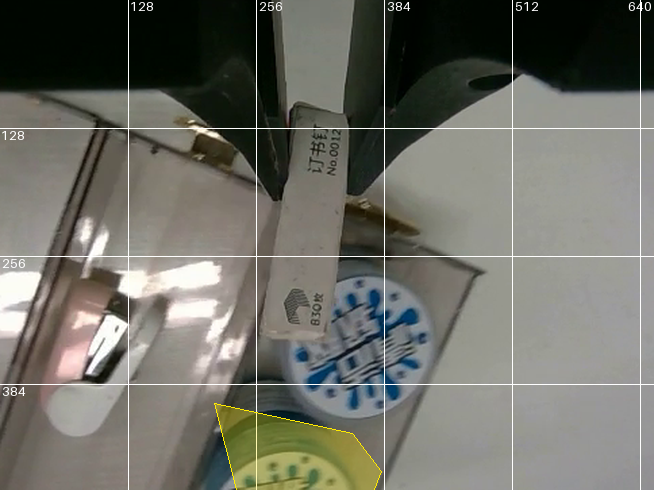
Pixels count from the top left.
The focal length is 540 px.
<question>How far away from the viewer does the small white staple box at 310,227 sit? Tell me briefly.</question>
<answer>About 12.4 centimeters.</answer>
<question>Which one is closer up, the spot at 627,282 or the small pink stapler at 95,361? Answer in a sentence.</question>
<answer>It's the small pink stapler at 95,361.</answer>
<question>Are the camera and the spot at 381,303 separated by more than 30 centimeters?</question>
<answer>Nope.</answer>
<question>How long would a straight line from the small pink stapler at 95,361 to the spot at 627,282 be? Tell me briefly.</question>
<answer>About 29.2 centimeters apart.</answer>
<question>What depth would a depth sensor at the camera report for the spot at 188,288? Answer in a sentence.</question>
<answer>I'd say 25.8 centimeters.</answer>
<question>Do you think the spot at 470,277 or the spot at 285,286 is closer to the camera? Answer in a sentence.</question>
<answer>The nearer one is the spot at 285,286.</answer>
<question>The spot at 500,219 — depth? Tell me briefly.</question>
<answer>About 29.3 centimeters.</answer>
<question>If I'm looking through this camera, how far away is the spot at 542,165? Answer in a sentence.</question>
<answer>The camera is 29.4 centimeters from the spot at 542,165.</answer>
